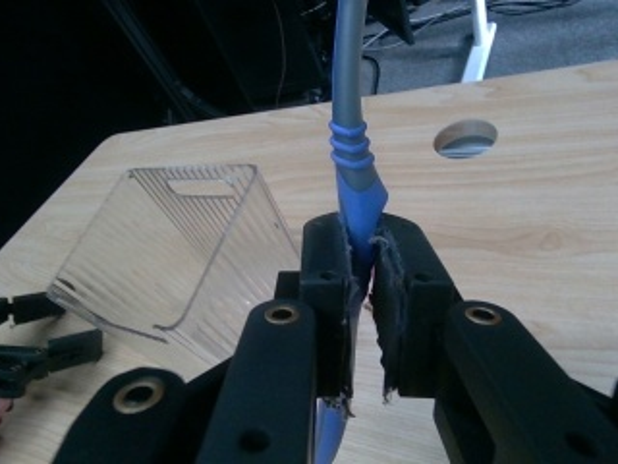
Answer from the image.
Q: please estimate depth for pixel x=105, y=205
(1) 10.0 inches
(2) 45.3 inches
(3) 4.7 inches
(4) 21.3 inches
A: (1) 10.0 inches
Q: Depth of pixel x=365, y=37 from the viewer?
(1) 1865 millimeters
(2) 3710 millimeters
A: (1) 1865 millimeters
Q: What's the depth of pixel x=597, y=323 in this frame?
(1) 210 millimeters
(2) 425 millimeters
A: (1) 210 millimeters
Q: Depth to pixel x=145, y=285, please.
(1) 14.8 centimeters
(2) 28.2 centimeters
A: (2) 28.2 centimeters
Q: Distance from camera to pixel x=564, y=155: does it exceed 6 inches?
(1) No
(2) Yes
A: (2) Yes
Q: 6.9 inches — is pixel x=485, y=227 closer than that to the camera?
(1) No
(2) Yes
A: (1) No
